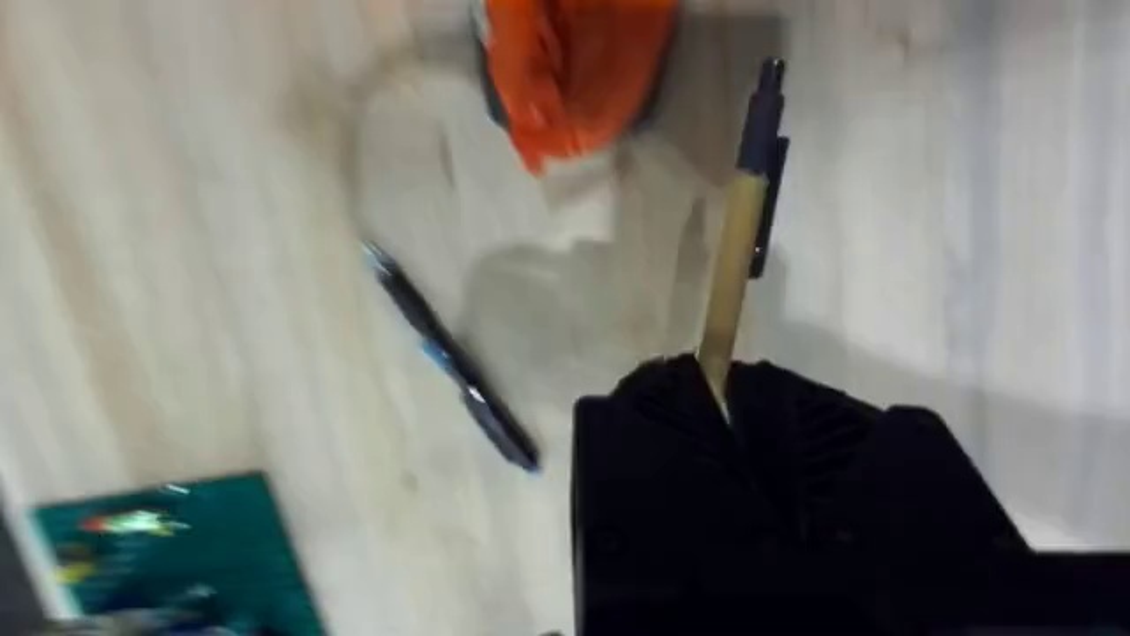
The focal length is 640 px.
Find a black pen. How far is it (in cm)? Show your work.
Pixel: (449, 359)
Opposite edges: (362, 242), (536, 472)
Size in the image = sqrt((536 - 362)^2 + (472 - 242)^2) = 288 px
Real size: about 15.0 cm
Depth = focal length * real size / size in the image = 640 * 15.0 / 288 = 33.3 cm
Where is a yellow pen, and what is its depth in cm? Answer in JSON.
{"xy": [731, 281], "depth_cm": 18.8}
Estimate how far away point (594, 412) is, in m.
0.164
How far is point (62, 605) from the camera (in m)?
0.406
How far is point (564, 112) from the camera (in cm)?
22.3
